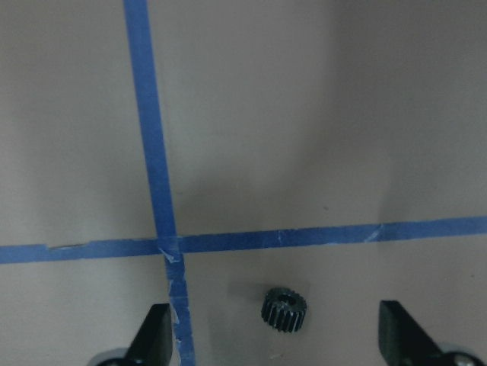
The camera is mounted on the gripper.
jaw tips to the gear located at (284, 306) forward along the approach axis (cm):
1.8
